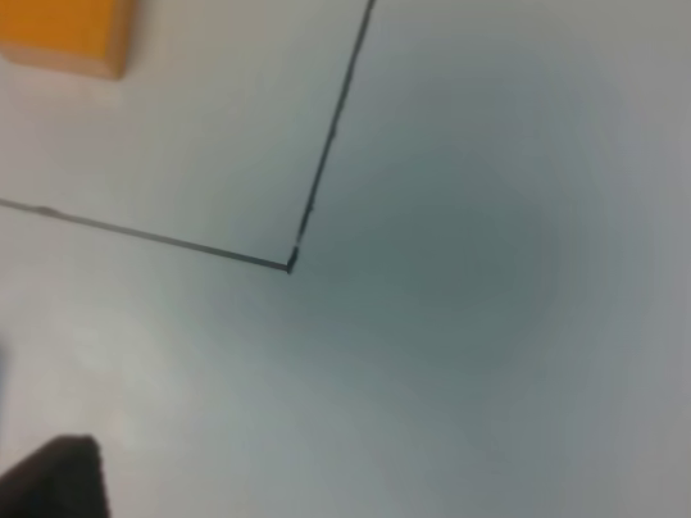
**Question:** please estimate depth for point <195, 421>
[cm] Number only.
**Answer:** 31.4

**Question:** Determine whether point <689, 448> is located at a distance greater than 70 centimetres from the camera. Answer yes or no.
**Answer:** no

**Question:** In this picture, how far from the camera is point <128, 22>? [cm] Number only.
**Answer:** 29.4

**Question:** Which has the larger distance to the camera, point <116, 51> or point <535, 445>?
**Answer:** point <535, 445>

**Question:** Depth estimate for point <610, 286>, please. [cm] Number only.
**Answer:** 33.6

**Question:** depth from camera for point <464, 448>
[cm] Number only.
**Answer:** 33.0

**Question:** How far from point <535, 445> is point <116, 51>? [cm] Number only.
**Answer:** 23.0

**Question:** Tell me how far it is between point <610, 286> and point <195, 421>. [cm] Number only.
**Answer:** 18.4

